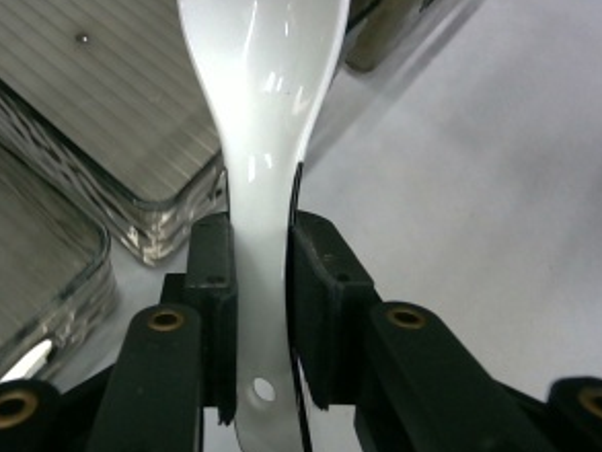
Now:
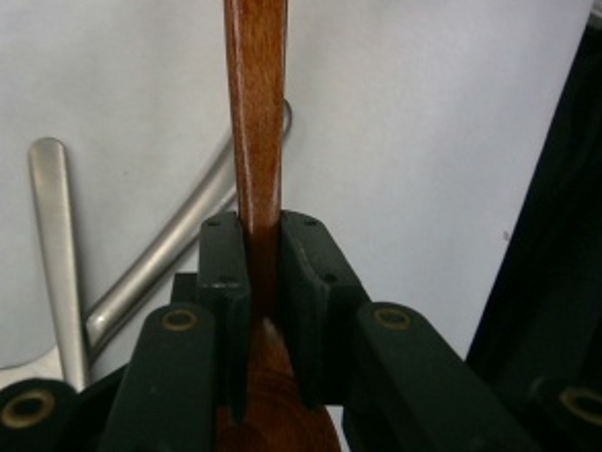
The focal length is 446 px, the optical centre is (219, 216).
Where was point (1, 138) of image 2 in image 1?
hidden
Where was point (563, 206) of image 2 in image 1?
out of view
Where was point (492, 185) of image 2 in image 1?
out of view
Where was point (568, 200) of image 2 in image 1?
out of view
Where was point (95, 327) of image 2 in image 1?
out of view
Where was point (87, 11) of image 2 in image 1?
hidden
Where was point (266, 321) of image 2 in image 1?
moved
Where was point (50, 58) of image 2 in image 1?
hidden
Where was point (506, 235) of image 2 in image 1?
out of view
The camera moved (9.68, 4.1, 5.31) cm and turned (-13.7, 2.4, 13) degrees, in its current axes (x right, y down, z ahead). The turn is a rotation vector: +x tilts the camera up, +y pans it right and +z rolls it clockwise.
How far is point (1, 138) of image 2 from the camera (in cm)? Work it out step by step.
Match in image 1: hidden, so can't triangulate
Estimated depth ≈ 16.0 cm
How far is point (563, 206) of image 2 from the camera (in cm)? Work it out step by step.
Match in image 1: out of view, so can't triangulate
Estimated depth ≈ 20.7 cm
